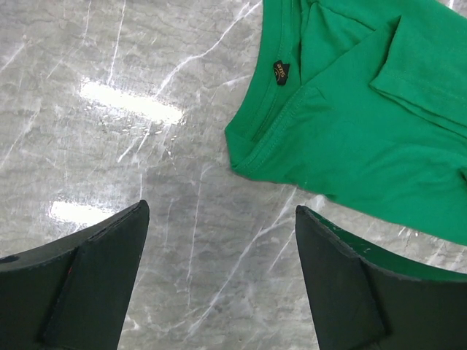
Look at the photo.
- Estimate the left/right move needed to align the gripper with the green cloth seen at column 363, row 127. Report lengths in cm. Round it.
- 12 centimetres right or so.
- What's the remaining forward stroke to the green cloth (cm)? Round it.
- 11 centimetres along the approach axis.
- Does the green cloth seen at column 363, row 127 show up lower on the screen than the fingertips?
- No.
